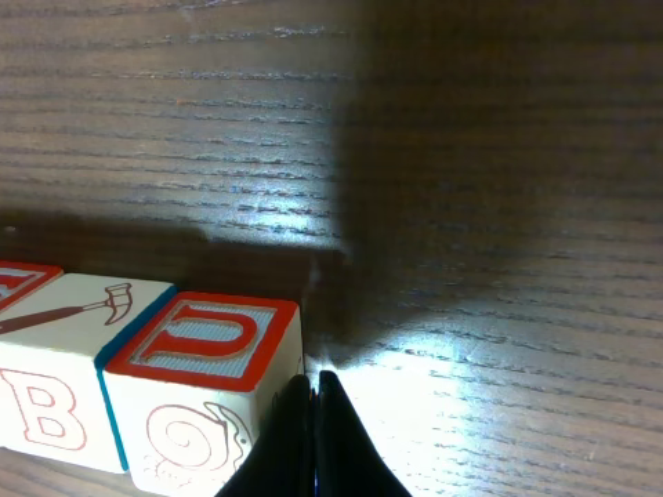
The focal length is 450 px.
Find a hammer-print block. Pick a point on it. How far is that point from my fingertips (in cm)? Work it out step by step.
Where the fingertips would meet: pixel (304, 411), depth ≈ 9.5 cm
Hammer-print block: pixel (47, 344), depth ≈ 8.2 cm
Ahead = object depth − fingertip depth = 8.2 − 9.5 = -1.3 cm
Right of the fingertips ≈ -4.7 cm
Down from the fingertips ≈ -1.7 cm
Total distance = √(ahead² + right² + down²) = √((-1.3)² + (-4.7)² + (-1.7)²) = 5.2 cm
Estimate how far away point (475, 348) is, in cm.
9.1
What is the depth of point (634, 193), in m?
0.072
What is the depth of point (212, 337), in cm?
8.7
